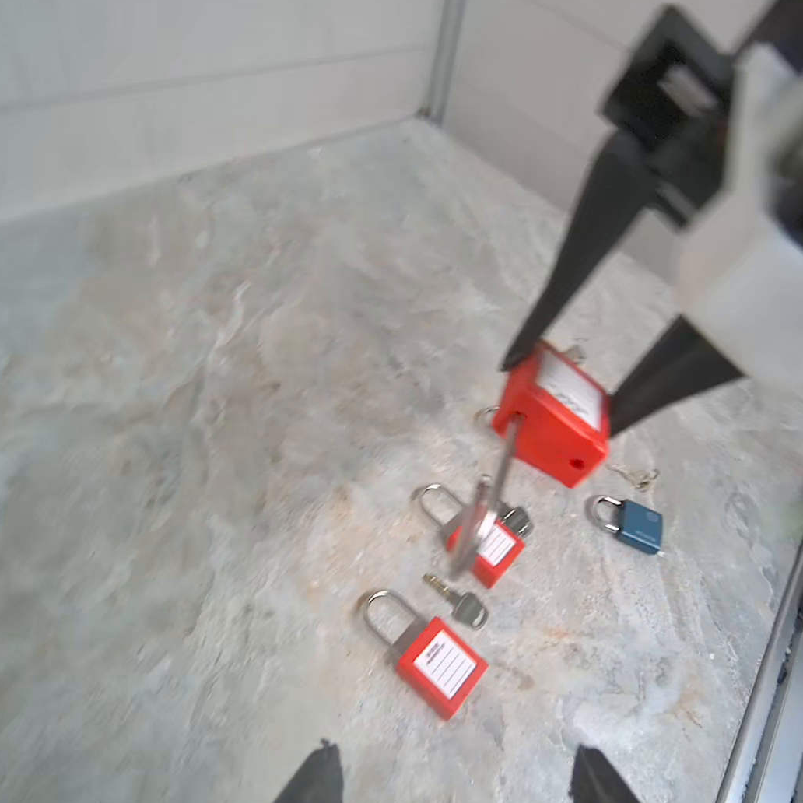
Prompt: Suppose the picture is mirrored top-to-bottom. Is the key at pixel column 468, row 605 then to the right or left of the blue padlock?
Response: left

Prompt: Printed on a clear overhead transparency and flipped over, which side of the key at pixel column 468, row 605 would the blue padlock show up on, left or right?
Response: left

